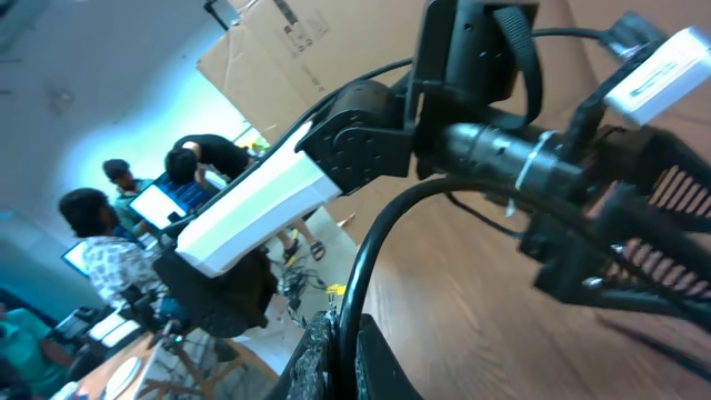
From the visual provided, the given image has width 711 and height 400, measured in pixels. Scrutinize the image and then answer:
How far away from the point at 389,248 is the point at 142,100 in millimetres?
3966

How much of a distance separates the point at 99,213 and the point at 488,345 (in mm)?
2012

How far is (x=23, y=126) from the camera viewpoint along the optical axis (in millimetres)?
3899

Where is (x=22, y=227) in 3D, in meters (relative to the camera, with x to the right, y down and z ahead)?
(-3.879, 0.346, 4.206)

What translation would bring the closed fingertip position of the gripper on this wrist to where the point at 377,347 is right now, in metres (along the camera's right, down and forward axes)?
(0.005, -0.005, -0.022)

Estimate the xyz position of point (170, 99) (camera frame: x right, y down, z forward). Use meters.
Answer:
(-1.997, -1.081, 3.941)

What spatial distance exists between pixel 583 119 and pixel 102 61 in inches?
184.42

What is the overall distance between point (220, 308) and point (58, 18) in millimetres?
4631

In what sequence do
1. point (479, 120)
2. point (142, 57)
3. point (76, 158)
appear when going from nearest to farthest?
point (479, 120) < point (142, 57) < point (76, 158)

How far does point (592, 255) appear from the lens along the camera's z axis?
17.3 cm

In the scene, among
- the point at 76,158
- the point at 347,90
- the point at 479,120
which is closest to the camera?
the point at 479,120

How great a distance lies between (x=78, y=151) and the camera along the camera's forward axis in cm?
405.4

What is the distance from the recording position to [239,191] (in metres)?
0.319

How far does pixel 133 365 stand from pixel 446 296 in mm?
1434

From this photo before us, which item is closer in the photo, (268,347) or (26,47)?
(268,347)

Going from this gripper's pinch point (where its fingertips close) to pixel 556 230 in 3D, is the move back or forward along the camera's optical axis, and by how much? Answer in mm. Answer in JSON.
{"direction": "forward", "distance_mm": 100}

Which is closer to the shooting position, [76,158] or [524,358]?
[524,358]

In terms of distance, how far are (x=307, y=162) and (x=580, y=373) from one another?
0.487 m

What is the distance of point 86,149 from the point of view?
4.056 metres

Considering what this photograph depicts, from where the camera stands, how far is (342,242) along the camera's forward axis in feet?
9.590

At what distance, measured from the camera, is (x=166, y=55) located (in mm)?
3770

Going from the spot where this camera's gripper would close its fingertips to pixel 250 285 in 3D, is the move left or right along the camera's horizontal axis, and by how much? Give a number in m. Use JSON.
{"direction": "left", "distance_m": 0.112}

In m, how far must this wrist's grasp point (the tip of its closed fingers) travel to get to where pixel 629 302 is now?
0.157

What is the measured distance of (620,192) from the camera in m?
0.164

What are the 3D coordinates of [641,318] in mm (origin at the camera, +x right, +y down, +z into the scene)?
(397, 165, 490)

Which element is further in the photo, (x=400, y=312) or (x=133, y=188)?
(x=133, y=188)

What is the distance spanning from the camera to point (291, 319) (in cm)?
44.5
